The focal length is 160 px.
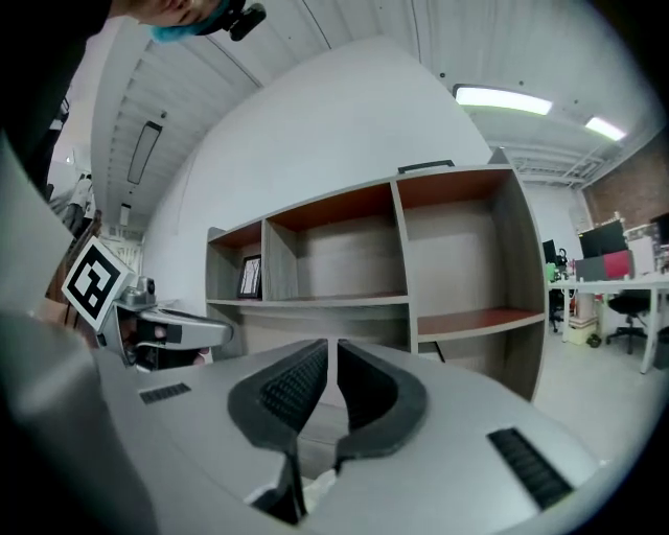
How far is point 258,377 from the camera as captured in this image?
51 mm

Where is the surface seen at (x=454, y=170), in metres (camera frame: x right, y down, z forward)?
(0.210, -0.167, 0.215)

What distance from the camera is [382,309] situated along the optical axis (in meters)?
0.358

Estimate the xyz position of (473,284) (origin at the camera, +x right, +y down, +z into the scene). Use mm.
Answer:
(316, 46, 294)

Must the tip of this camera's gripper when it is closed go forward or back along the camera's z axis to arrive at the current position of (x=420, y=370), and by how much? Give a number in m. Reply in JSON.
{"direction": "back", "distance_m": 0.052}

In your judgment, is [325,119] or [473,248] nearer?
[473,248]

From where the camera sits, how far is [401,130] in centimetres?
38.3

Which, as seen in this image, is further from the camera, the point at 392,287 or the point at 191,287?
the point at 191,287

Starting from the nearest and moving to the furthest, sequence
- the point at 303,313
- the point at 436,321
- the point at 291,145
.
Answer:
the point at 436,321 → the point at 303,313 → the point at 291,145

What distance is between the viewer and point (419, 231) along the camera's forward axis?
1.159 feet

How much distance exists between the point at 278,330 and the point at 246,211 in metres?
0.499

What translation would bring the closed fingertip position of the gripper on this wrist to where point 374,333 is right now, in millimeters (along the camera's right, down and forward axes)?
(105, 119, 263)

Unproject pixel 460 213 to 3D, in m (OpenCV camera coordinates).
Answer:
(0.304, -0.125, 0.316)

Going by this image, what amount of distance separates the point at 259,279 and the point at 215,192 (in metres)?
0.711

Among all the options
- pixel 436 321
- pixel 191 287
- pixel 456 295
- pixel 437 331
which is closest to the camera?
pixel 437 331

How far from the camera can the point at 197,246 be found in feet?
2.534

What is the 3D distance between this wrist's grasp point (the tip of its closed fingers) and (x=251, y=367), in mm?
57

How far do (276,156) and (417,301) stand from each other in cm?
74.3

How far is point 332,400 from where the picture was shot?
0.385 metres

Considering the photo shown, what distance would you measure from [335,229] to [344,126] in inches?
15.68

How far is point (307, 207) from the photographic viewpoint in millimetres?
339

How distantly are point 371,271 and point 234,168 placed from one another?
2.956ft

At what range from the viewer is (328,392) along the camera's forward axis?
0.394 metres

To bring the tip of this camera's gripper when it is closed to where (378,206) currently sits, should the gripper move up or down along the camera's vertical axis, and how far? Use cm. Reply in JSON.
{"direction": "up", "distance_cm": 19.1}

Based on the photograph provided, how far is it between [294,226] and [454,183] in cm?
40.6

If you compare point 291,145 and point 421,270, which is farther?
point 291,145

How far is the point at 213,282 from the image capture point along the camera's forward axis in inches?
19.07
